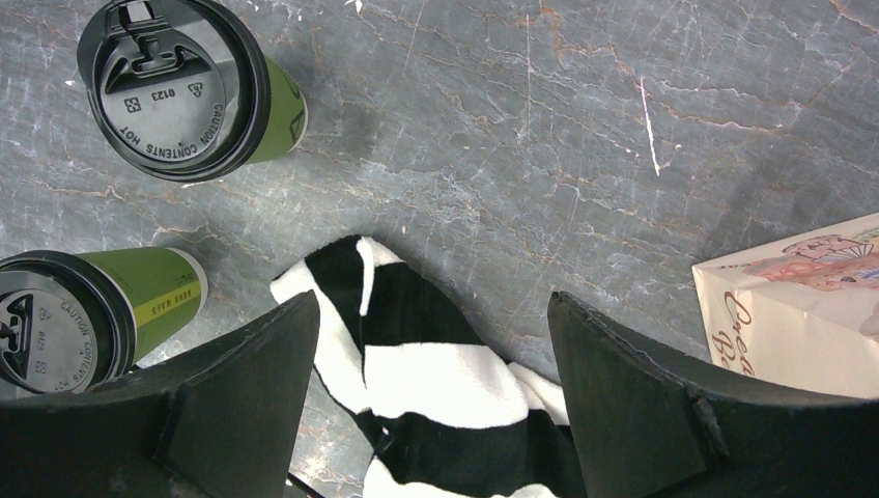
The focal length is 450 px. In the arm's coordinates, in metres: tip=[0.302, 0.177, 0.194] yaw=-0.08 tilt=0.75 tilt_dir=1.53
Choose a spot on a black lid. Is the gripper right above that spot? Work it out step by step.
Black lid: pixel (169, 56)
Spot straight below the gripper: (444, 237)
Error right in the image: about -0.125 m
Error up in the image: about 0.097 m
Image right, in the arm's axes = (cos(yaw), sin(yaw)) = (cos(-0.08), sin(-0.08)) = (0.997, -0.080)
Image up, in the arm's axes = (-sin(yaw), cos(yaw)) = (0.080, 0.997)
Move = error right * image right + error up * image up = -0.125 * (0.997, -0.080) + 0.097 * (0.080, 0.997) = (-0.117, 0.107) m
Target = tip + move = (0.302, 0.177) + (-0.117, 0.107) = (0.185, 0.284) m
Length of the move = sqrt((-0.117)^2 + 0.107^2) = 0.159 m
Lined up (within 0.02 m)? 0.159 >= 0.02, so no
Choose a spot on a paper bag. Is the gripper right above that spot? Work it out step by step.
Paper bag: pixel (789, 293)
Spot straight below the gripper: (444, 237)
Error right in the image: about 0.188 m
Error up in the image: about -0.018 m
Image right, in the arm's axes = (cos(yaw), sin(yaw)) = (cos(-0.08), sin(-0.08)) = (0.997, -0.080)
Image up, in the arm's axes = (-sin(yaw), cos(yaw)) = (0.080, 0.997)
Move = error right * image right + error up * image up = 0.188 * (0.997, -0.080) + (-0.018) * (0.080, 0.997) = (0.186, -0.033) m
Target = tip + move = (0.302, 0.177) + (0.186, -0.033) = (0.488, 0.144) m
Length of the move = sqrt(0.186^2 + (-0.033)^2) = 0.189 m
Lined up (within 0.02 m)? 0.189 >= 0.02, so no
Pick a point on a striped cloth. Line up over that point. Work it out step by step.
Striped cloth: pixel (459, 415)
Spot straight below the gripper: (444, 237)
Error right in the image: about 0.011 m
Error up in the image: about -0.116 m
Image right, in the arm's axes = (cos(yaw), sin(yaw)) = (cos(-0.08), sin(-0.08)) = (0.997, -0.080)
Image up, in the arm's axes = (-sin(yaw), cos(yaw)) = (0.080, 0.997)
Move = error right * image right + error up * image up = 0.011 * (0.997, -0.080) + (-0.116) * (0.080, 0.997) = (0.002, -0.117) m
Target = tip + move = (0.302, 0.177) + (0.002, -0.117) = (0.304, 0.060) m
Length of the move = sqrt(0.002^2 + (-0.117)^2) = 0.117 m
Lined up before the move (within 0.02 m)? 0.117 >= 0.02, so no
